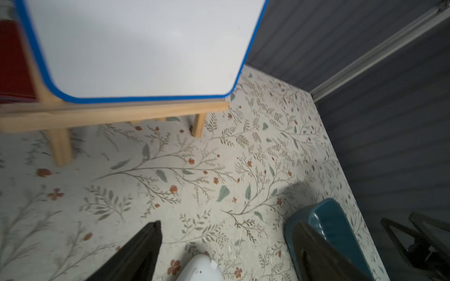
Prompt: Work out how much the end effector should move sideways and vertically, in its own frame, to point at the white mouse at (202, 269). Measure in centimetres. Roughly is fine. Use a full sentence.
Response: In the tool frame, pointing the fingers straight at the white mouse at (202, 269) calls for a shift of 3 cm to the left and 15 cm down.

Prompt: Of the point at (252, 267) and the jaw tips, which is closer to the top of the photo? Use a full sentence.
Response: The jaw tips are closer to the top edge than the point at (252, 267).

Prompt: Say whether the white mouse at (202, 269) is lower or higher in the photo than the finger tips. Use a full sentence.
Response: In the photo, the white mouse at (202, 269) appears lower than the finger tips.

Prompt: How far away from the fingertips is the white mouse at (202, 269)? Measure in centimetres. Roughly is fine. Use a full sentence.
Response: The separation between the fingertips and the white mouse at (202, 269) measures 16 cm.

